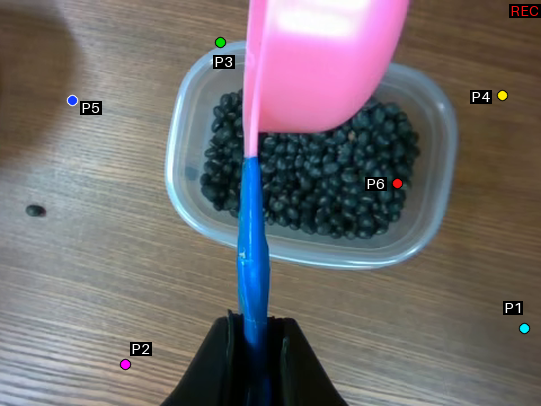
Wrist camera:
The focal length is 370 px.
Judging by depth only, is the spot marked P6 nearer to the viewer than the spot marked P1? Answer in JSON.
{"answer": true}

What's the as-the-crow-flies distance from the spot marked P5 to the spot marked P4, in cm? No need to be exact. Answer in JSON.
{"answer_cm": 33}

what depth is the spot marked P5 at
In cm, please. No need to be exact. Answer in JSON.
{"answer_cm": 28}

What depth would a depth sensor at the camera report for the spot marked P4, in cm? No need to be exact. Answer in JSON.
{"answer_cm": 28}

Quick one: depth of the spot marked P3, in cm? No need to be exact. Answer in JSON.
{"answer_cm": 28}

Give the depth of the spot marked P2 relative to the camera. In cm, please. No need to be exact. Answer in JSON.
{"answer_cm": 28}

